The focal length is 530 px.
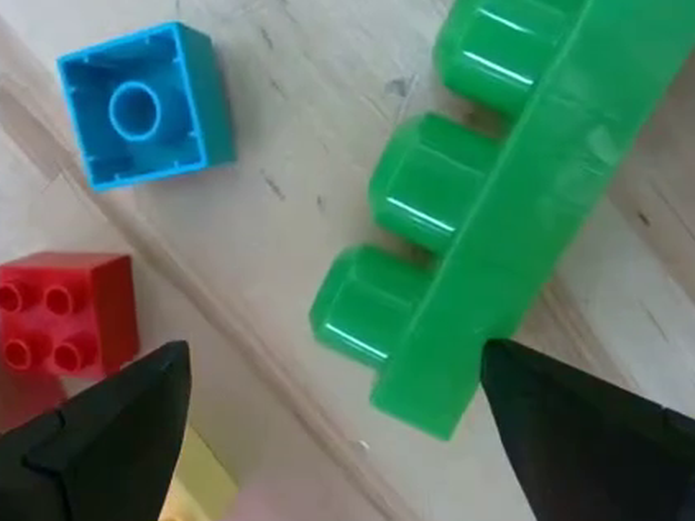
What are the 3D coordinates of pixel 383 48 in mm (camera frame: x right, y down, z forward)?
(8, -49, 124)

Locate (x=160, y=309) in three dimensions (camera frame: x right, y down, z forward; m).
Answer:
(-0.054, 0.014, 0.148)

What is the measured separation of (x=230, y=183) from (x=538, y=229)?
76 mm

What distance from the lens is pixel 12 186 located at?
0.476ft

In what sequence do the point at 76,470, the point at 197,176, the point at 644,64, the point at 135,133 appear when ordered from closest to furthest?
the point at 76,470 → the point at 644,64 → the point at 135,133 → the point at 197,176

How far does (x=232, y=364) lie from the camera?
149mm

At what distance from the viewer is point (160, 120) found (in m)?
0.110

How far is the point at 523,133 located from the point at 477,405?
76 millimetres

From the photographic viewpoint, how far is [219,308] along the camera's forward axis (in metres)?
0.145

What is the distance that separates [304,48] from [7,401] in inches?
5.14

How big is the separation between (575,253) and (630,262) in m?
0.012

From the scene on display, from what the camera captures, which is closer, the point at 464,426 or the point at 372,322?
the point at 372,322

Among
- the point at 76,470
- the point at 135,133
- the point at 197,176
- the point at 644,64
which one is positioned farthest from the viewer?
the point at 197,176

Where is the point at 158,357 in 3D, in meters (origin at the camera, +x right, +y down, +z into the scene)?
(-0.034, 0.017, 0.093)

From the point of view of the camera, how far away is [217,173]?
0.136 meters

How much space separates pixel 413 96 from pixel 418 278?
4.3 cm

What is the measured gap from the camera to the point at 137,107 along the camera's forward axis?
116mm

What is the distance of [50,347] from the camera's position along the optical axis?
0.135m

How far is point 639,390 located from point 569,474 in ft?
0.211

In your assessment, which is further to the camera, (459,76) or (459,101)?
(459,101)

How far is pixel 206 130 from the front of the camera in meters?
0.117

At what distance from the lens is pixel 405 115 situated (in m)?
0.127

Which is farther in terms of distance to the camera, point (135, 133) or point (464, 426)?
point (464, 426)
